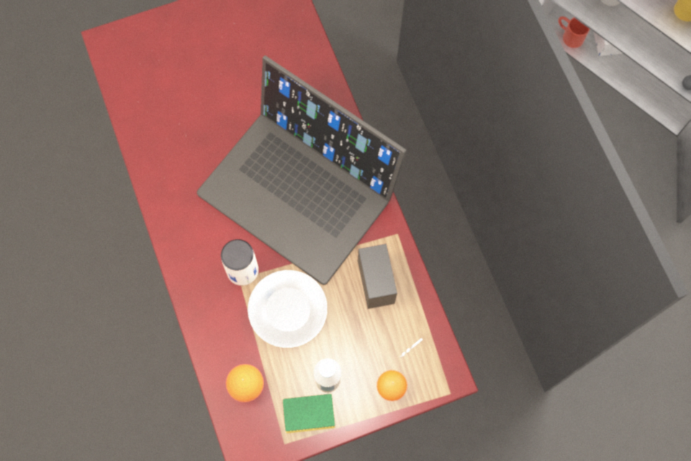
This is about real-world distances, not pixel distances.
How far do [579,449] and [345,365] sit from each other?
0.966 m

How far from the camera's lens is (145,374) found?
2.630m

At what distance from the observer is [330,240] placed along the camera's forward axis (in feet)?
6.568

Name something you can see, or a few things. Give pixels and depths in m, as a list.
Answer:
- block [376,276]: 1.896 m
- plate [287,308]: 1.963 m

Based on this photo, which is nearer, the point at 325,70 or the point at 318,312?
the point at 318,312

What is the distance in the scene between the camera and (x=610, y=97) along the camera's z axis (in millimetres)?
2911

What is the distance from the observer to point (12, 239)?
9.019 ft

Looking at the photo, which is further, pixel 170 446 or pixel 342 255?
pixel 170 446

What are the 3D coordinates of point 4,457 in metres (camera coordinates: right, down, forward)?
(-0.925, 0.614, 2.556)

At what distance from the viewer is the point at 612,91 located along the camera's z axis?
2.918 metres

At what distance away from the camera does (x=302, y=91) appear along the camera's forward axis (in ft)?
6.246

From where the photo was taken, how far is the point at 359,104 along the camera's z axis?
289.5cm

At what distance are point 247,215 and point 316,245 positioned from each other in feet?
0.533

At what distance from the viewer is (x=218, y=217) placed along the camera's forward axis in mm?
2028

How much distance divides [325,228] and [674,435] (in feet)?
4.099

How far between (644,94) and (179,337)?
158.7 centimetres

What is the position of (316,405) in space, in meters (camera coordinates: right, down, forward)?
(-0.058, 0.346, 1.865)

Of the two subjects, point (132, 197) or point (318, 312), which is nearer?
point (318, 312)
